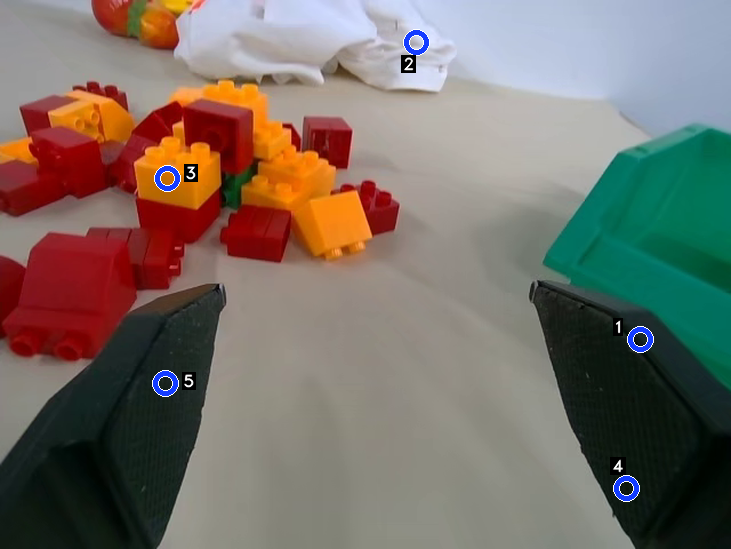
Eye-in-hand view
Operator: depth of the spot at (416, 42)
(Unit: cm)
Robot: 58.0
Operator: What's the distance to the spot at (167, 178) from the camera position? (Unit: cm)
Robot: 21.0
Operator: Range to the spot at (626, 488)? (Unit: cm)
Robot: 7.0
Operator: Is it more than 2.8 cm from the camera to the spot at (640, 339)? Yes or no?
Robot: yes
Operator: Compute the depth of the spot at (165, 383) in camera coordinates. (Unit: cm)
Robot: 7.1
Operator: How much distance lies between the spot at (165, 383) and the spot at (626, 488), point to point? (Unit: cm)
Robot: 7.5
